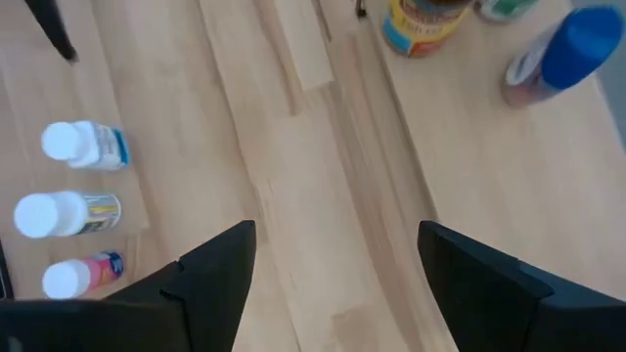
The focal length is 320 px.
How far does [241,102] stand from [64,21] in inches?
10.43

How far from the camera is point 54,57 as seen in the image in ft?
1.36

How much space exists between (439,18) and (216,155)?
281 mm

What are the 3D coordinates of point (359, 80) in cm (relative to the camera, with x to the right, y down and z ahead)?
(5.9, -11.9, 38.8)

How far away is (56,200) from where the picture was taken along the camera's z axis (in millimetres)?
313

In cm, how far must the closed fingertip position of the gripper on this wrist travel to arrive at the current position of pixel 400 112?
27.1

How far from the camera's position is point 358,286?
376 millimetres

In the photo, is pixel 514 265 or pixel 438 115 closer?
pixel 514 265

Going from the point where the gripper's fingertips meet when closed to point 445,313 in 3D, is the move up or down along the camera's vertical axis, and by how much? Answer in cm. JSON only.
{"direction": "down", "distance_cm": 2.0}

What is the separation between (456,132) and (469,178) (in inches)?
1.98

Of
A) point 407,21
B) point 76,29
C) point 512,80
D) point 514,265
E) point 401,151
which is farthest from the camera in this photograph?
point 76,29

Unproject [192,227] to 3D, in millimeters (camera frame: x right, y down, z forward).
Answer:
(-147, 61, 391)

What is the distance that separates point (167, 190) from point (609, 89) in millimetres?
541

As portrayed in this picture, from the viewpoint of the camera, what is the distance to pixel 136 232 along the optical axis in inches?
15.55

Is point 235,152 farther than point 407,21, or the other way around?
point 235,152

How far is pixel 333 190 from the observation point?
1.257 ft

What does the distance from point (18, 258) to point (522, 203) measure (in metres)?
0.60

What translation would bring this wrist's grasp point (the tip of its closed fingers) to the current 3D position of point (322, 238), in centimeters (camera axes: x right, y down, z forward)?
(0.2, 5.4, 27.2)

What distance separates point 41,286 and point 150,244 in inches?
5.95

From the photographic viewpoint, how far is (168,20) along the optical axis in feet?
1.34

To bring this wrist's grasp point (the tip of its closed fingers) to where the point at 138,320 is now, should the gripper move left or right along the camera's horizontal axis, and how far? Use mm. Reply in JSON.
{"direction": "left", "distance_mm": 35}

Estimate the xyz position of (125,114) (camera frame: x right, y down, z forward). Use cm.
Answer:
(-23.8, -8.0, 40.4)

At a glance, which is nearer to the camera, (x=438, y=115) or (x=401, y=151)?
(x=438, y=115)

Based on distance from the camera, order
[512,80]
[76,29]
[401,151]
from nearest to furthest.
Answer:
[512,80] < [401,151] < [76,29]

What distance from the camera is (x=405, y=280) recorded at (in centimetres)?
37.4

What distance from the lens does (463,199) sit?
1.087 ft

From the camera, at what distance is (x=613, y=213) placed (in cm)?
32.1
